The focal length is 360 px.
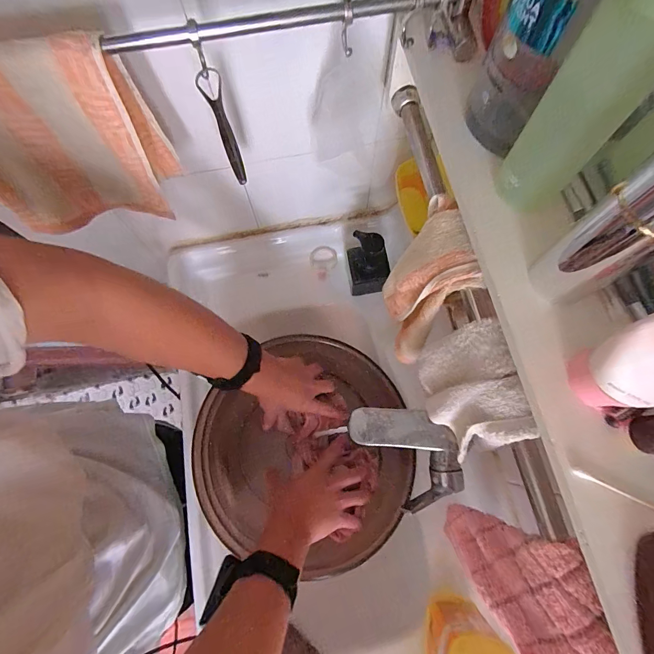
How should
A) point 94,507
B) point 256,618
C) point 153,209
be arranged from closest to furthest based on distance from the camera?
point 256,618, point 94,507, point 153,209

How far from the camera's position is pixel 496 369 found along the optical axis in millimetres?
298

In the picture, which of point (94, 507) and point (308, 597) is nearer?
point (94, 507)

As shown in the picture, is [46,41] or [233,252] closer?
[46,41]

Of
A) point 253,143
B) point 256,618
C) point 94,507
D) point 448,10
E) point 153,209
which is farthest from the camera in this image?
point 253,143

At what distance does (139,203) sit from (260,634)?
18.10 inches

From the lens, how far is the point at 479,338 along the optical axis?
0.312m

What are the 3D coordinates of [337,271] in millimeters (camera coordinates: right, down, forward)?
(20, -102, 674)

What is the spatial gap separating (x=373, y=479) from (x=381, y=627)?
20.6 cm

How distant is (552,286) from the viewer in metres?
0.246

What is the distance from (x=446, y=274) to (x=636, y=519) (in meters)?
0.214

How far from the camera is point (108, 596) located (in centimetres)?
38.1

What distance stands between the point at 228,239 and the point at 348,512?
0.493 metres

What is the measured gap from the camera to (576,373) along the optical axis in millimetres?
236

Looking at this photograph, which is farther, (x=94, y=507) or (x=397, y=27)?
(x=94, y=507)

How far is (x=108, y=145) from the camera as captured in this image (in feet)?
1.123

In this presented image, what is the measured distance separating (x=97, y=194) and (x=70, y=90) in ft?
0.408

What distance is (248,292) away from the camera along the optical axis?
685 mm

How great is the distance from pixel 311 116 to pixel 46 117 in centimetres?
27.8

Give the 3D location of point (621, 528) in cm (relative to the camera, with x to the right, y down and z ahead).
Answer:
(17.2, 11.8, 21.3)

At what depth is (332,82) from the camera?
40.7 cm

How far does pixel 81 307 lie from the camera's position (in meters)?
0.299

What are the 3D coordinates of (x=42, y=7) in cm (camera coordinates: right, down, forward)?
(-23.7, -26.6, 30.2)
